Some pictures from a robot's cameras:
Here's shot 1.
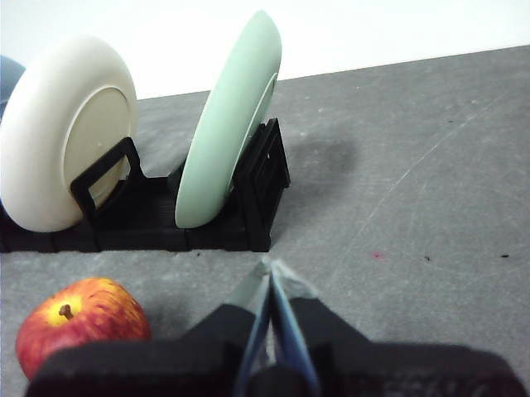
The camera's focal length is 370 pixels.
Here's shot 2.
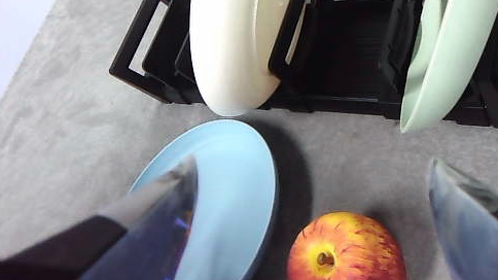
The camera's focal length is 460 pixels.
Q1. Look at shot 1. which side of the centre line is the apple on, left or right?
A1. left

